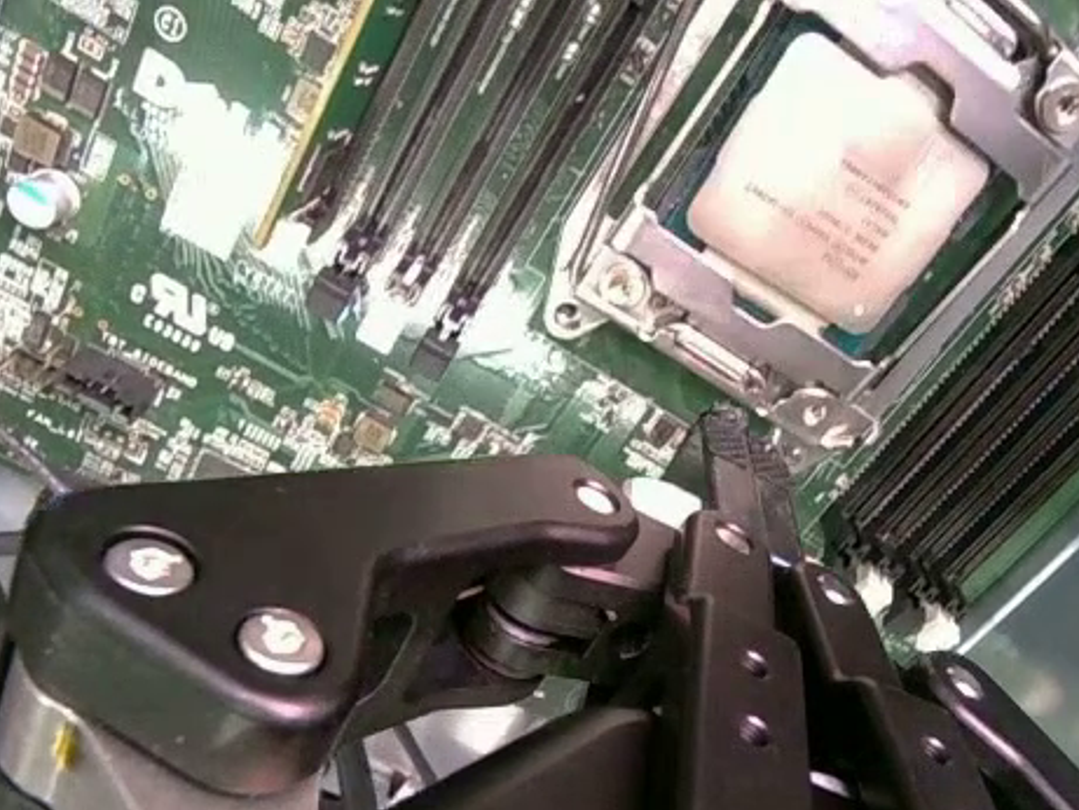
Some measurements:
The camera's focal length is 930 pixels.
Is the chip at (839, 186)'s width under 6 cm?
yes

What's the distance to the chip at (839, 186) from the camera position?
16.4 cm

